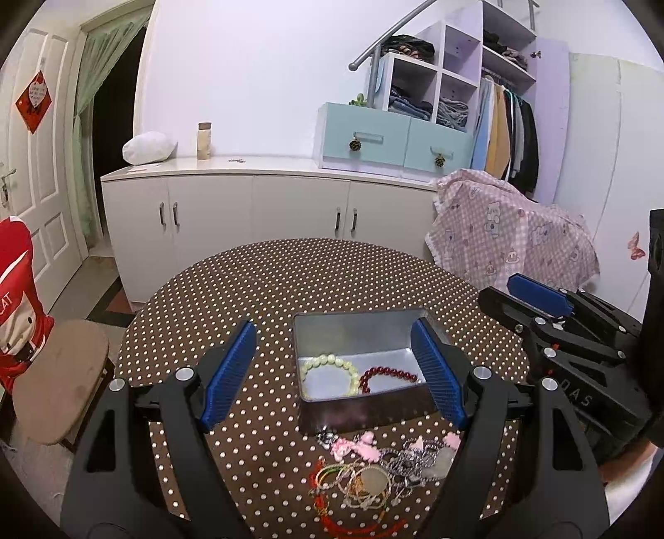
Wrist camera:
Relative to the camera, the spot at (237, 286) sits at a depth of 35.4 cm.
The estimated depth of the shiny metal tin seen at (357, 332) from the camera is 25.0 cm.
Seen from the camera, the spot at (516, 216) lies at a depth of 68.4 cm.
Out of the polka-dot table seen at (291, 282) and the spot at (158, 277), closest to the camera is the polka-dot table seen at (291, 282).
